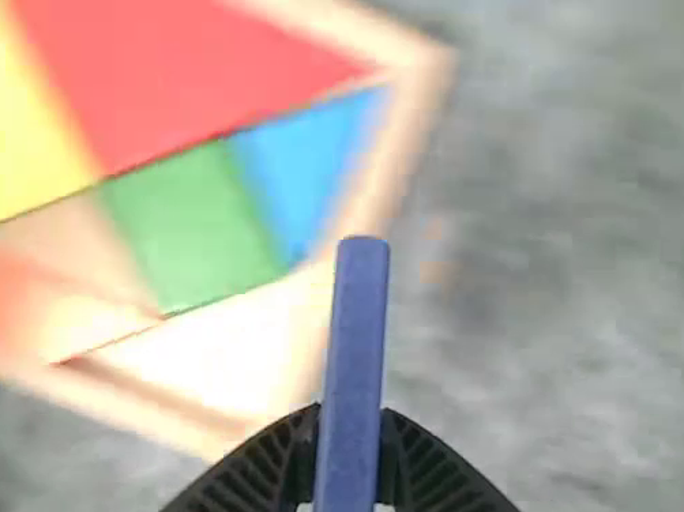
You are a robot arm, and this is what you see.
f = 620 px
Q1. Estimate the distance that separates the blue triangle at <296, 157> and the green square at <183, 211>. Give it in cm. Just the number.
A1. 3.1

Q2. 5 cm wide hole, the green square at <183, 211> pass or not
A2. yes

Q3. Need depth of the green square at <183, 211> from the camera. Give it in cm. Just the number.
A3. 15.2

